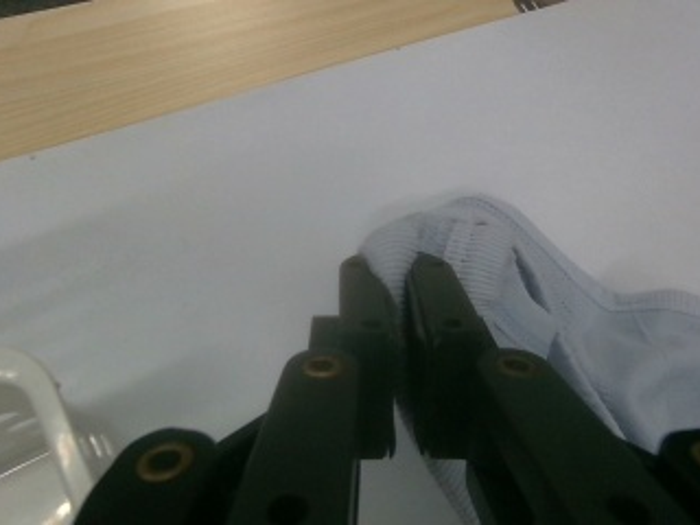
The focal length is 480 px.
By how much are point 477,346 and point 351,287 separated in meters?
0.031

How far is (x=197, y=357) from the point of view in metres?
0.199

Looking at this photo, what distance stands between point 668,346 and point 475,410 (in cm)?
19.3

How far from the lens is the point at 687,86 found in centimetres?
32.8

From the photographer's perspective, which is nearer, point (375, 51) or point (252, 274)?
point (252, 274)

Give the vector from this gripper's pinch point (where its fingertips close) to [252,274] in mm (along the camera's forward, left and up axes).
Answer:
(104, 54, 1)

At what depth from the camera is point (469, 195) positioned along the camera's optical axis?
0.257m

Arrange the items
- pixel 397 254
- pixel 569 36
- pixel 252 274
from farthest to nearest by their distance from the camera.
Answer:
1. pixel 569 36
2. pixel 252 274
3. pixel 397 254

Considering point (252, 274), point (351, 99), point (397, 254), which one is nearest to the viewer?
point (397, 254)

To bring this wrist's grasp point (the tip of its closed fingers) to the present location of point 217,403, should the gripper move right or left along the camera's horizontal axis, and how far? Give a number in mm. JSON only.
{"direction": "left", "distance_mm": 64}

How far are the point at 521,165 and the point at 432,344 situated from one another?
222 mm

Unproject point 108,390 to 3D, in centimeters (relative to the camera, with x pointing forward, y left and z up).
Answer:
(18.7, 9.7, -5.1)

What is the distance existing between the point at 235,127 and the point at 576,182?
0.196 meters

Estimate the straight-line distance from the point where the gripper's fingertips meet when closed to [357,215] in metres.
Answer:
0.129

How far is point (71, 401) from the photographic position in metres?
0.183

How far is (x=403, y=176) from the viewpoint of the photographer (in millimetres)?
252

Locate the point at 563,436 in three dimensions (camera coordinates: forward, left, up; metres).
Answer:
(0.057, -0.025, -0.021)

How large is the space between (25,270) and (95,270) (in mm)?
27

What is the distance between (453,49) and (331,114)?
0.098 metres

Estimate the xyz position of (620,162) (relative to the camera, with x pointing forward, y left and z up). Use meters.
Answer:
(0.290, -0.165, 0.061)

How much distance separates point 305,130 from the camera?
9.81 inches

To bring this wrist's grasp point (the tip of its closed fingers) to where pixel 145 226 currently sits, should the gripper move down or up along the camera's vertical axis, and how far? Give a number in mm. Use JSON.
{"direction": "up", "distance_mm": 23}

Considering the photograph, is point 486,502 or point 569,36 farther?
point 569,36

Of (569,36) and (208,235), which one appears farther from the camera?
(569,36)

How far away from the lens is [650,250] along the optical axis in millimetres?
272

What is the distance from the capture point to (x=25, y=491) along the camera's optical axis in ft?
0.555

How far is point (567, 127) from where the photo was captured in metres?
0.290
